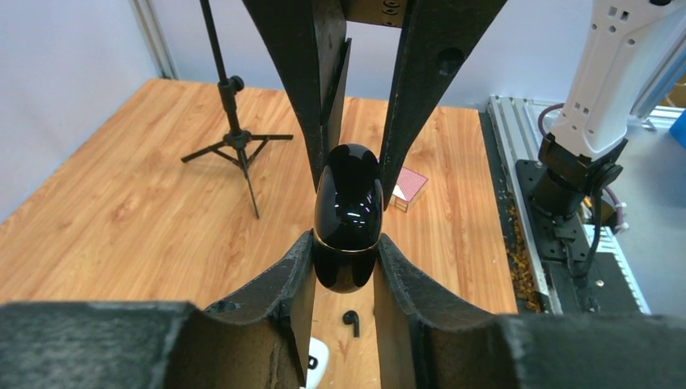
> Is the spot at pixel x=105, y=85 more in the foreground than the spot at pixel x=386, y=248? Answer yes or no.
No
> Estimate the distance between the camera and the spot at pixel x=547, y=43. Report lengths in meters. Digits only.
0.657
> Is the separation between the spot at pixel x=637, y=274 and the camera under 0.3 metres? Answer yes or no.
No
> how far apart the spot at pixel x=328, y=130 and the spot at pixel x=572, y=198
Report lengths in meters. Digits only.
0.476
> I need to know: is the spot at pixel x=62, y=92 nearer the camera than the spot at pixel x=572, y=198 is? Answer yes or no.
No
